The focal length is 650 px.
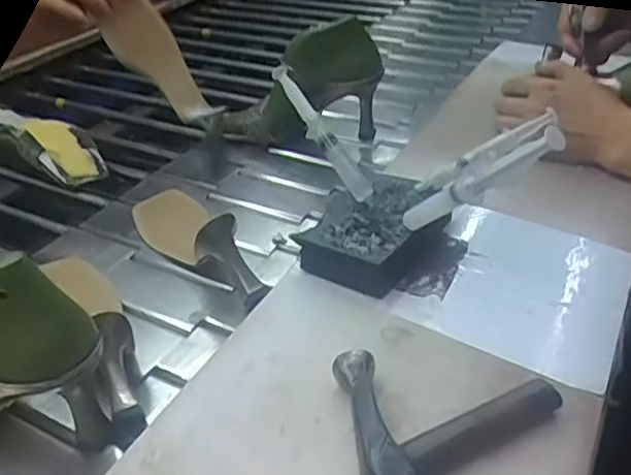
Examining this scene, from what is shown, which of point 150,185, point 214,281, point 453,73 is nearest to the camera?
point 214,281

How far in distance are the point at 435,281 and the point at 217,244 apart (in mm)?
199

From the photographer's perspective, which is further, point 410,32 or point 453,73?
point 410,32

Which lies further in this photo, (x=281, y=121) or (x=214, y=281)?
(x=281, y=121)

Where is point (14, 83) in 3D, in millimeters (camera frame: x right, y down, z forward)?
(-503, -258, 1083)

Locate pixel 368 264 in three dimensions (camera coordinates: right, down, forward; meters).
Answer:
(0.040, 0.021, 0.491)

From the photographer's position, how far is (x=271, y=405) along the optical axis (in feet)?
1.39

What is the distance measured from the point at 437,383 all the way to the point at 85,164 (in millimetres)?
547

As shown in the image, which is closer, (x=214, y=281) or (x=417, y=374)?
(x=417, y=374)

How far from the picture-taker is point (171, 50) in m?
0.78

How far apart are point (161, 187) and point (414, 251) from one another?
1.255ft

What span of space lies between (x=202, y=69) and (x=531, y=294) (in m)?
0.92

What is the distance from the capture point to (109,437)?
0.47 m

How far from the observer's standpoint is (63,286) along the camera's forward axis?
1.999 feet

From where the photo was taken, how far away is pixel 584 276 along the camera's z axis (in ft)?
1.66

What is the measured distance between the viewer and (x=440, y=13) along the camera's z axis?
4.569 feet

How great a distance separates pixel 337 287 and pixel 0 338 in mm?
243

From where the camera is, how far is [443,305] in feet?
1.61

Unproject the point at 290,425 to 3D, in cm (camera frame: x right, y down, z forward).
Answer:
(-1.6, 11.9, 40.8)

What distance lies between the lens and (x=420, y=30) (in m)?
1.34

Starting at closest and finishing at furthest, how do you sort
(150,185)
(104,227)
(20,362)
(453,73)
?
1. (20,362)
2. (104,227)
3. (150,185)
4. (453,73)

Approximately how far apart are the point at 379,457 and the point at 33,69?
105.1 centimetres

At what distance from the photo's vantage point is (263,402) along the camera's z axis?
0.42m
